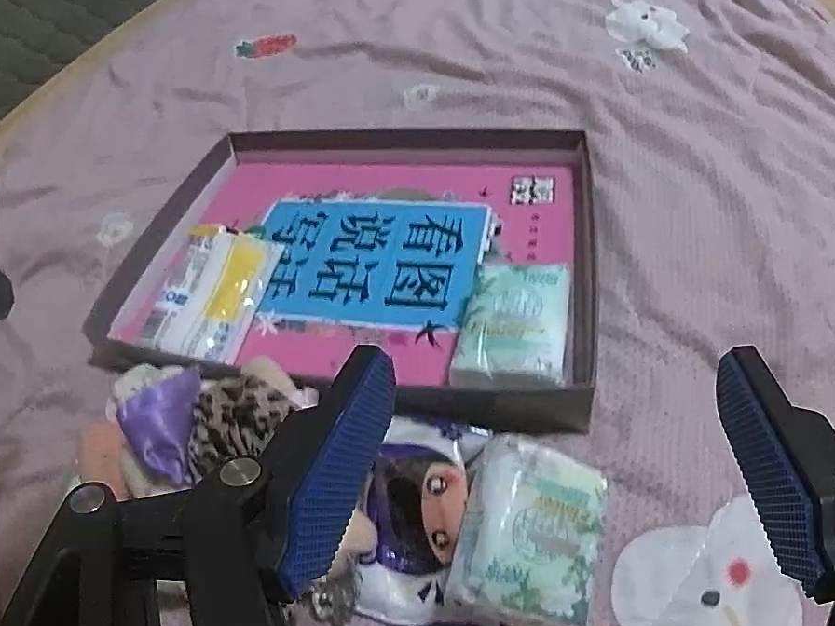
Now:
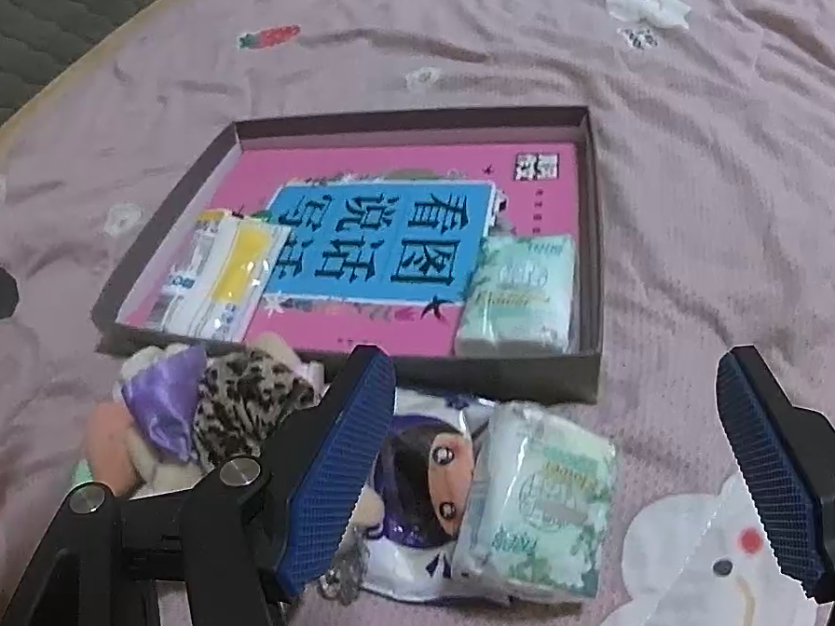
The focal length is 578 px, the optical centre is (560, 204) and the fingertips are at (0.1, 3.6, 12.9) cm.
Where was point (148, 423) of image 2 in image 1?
[142, 446]
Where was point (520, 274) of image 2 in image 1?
[515, 304]
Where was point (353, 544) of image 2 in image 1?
[346, 569]
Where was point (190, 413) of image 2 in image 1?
[185, 437]
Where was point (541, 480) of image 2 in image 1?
[534, 513]
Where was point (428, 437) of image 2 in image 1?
[421, 466]
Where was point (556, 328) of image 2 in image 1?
[550, 359]
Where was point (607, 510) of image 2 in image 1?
[598, 541]
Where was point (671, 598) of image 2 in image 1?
out of view
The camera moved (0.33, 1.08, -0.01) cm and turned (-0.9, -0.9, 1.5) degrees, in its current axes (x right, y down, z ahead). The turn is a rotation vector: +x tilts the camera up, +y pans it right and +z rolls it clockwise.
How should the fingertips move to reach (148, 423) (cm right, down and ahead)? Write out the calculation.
In image 1: (142, 446)
Lens distortion: too large to triangulate
Depth ≈ 17.8 cm
Right of the camera ≈ -16.8 cm
Down from the camera ≈ 8.9 cm
Offset = (right, down, depth) − fingertips = (-16.8, 8.9, 17.8) − (0.1, 3.6, 12.9) = (-16.9, 5.3, 4.9) cm
Between the fingers? no
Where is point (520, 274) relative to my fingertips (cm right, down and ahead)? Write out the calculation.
In image 1: (515, 304)
Lens distortion: small
Corrected for the turn = (515, 304) rotated by (0.9, 0.9, -1.5) degrees = (527, 296)
Shift in y = 296 − 274 = 22 px
Pixels from centre = 296 − 204 = 92 px
Depth = (focal length × move down − pixels from centre × move ahead) ÷ shift = (578 × 1.08 − 92 × (-0.01)) ÷ 22 = (624.24 − (-0.92)) ÷ 22 = 625.16 ÷ 22 = 28.4 cm
Right of the camera = (x − centre x) × depth ÷ focal length = (520 − 560) × 28.4 ÷ 578 = -2.0 cm
Down from the camera = (y − centre y) × depth ÷ focal length = (274 − 204) × 28.4 ÷ 578 = 3.4 cm
Offset = (right, down, depth) − fingertips = (-2.0, 3.4, 28.4) − (0.1, 3.6, 12.9) = (-2.1, -0.2, 15.5) cm
Between the fingers? no
